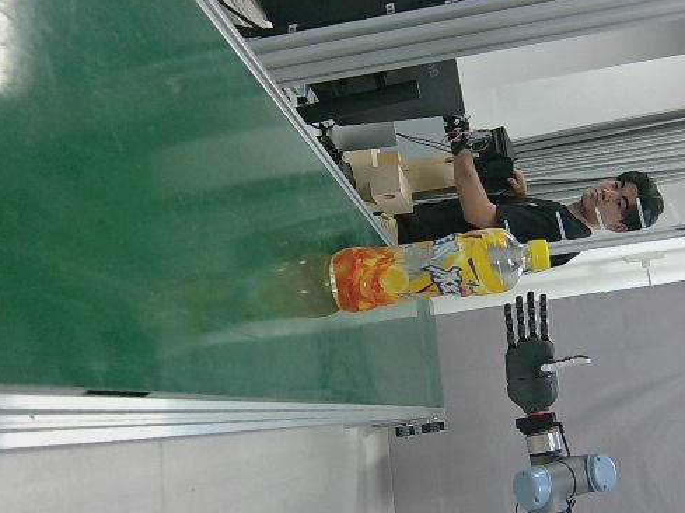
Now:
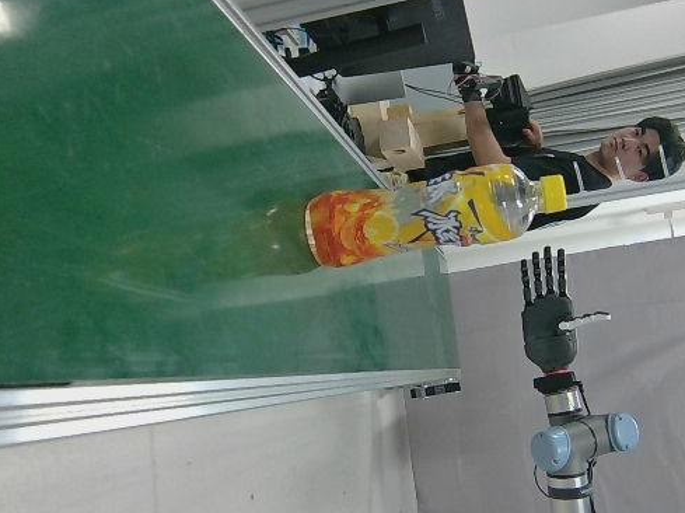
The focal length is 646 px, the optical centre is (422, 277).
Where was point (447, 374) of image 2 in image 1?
[432, 413]
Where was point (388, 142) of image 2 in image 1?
[379, 187]
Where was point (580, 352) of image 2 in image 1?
[561, 394]
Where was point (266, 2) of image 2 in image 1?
[282, 64]
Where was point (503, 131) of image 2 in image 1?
[488, 179]
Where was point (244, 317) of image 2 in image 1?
[270, 347]
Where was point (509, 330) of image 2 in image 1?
[492, 371]
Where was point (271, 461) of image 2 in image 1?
[264, 492]
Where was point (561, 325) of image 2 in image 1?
[542, 368]
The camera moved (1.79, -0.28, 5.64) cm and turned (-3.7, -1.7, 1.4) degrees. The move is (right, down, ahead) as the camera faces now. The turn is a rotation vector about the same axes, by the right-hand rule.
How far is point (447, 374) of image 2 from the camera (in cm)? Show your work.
Same point in image 1: (432, 413)
Lens distortion: small
With the camera's turn undone = (432, 413) rotated by (3.7, 1.7, -1.4) degrees = (454, 370)
Parallax in x = 454 − 447 = 7 px, too small to triangulate
Depth by eye ≈ 126.1 cm
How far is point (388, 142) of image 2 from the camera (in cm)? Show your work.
Same point in image 1: (379, 187)
Lens distortion: small
With the camera's turn undone = (379, 187) rotated by (3.7, 1.7, -1.4) degrees = (395, 145)
Parallax in x = 395 − 388 = 7 px, too small to triangulate
Depth by eye ≈ 192.2 cm
